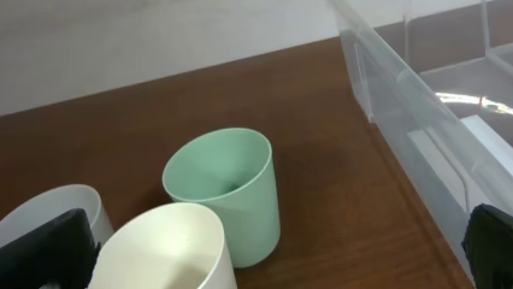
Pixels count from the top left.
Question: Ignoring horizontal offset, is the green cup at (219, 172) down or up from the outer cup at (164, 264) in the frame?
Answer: Up.

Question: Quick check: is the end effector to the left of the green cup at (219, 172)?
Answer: No.

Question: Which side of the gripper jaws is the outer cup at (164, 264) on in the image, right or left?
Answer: Left.

